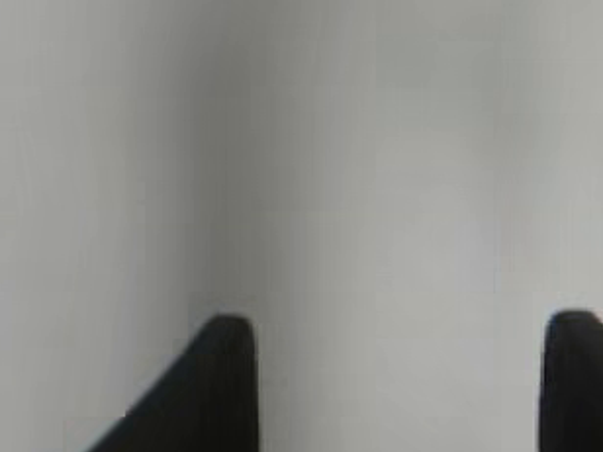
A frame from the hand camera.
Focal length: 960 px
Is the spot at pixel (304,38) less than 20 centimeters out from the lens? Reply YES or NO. NO
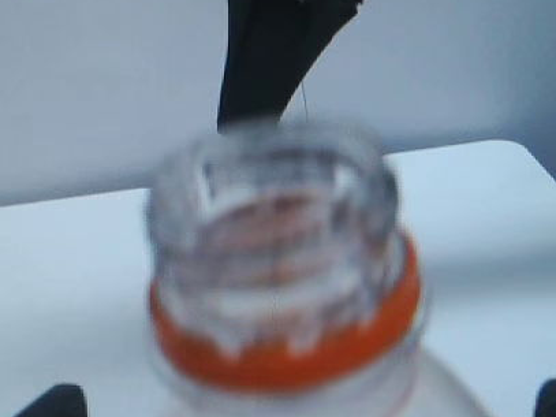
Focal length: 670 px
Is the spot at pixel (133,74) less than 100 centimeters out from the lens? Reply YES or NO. YES
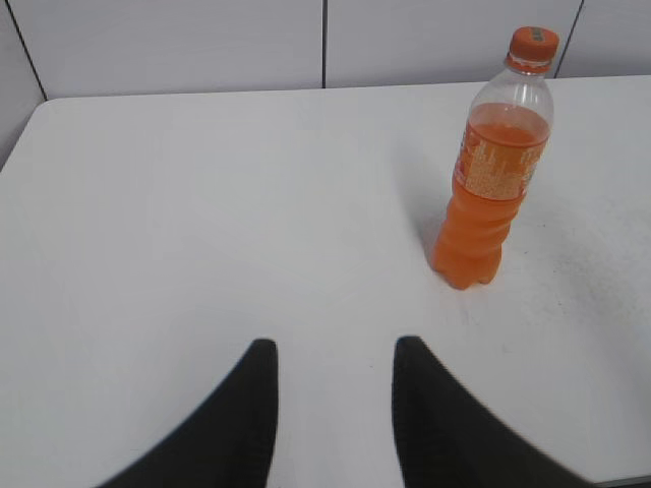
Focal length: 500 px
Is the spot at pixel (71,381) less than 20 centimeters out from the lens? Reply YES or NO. NO
